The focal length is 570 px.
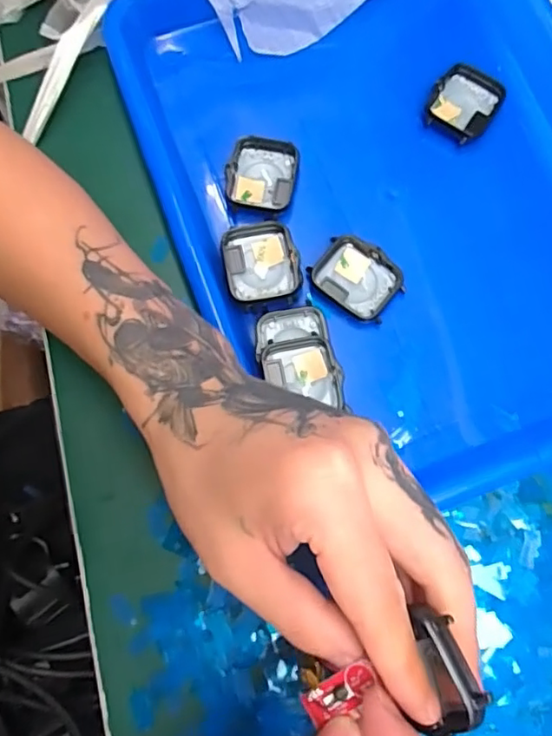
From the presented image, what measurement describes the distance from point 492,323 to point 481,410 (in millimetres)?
54

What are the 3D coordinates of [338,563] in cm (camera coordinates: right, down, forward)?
(1.8, 5.7, 16.7)

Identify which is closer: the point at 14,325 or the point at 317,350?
the point at 317,350

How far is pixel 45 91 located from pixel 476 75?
25.0cm

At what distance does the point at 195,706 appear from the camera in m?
0.28

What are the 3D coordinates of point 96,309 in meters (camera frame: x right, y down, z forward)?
(-0.072, -0.024, 0.231)

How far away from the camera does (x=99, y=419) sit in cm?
29.9

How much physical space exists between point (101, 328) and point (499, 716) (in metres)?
0.26

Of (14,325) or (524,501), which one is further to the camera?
(14,325)

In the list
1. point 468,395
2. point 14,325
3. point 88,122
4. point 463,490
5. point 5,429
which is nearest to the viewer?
point 463,490

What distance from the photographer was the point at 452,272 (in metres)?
0.34

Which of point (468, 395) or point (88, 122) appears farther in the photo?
point (88, 122)

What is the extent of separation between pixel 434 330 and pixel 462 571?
0.553 ft

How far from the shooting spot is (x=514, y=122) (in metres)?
0.34

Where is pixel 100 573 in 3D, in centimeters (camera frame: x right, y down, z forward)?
(-8.7, 10.2, 28.6)

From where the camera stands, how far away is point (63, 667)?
353 mm

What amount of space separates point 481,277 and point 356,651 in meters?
0.23

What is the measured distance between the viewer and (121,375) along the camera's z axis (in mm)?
222

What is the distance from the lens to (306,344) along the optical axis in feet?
0.97

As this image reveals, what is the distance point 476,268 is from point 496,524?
146mm

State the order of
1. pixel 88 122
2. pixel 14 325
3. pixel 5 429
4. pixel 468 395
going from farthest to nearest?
pixel 14 325, pixel 5 429, pixel 88 122, pixel 468 395

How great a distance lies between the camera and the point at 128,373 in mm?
220

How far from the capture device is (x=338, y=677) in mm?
190
